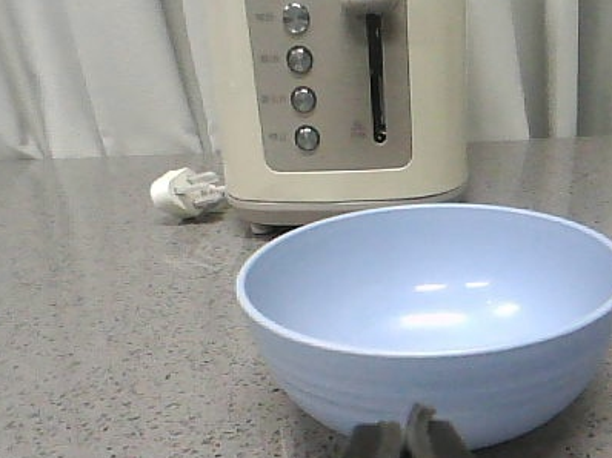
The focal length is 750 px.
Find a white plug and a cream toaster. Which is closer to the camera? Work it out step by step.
White plug: pixel (186, 194), depth: about 48.6 cm
Cream toaster: pixel (342, 79), depth: about 40.3 cm
Comparison: 40.3 < 48.6
Closer: cream toaster
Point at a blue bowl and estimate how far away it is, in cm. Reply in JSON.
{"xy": [434, 317], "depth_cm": 32.0}
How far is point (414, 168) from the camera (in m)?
0.427
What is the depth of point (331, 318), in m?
0.304
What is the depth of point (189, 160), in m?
0.657
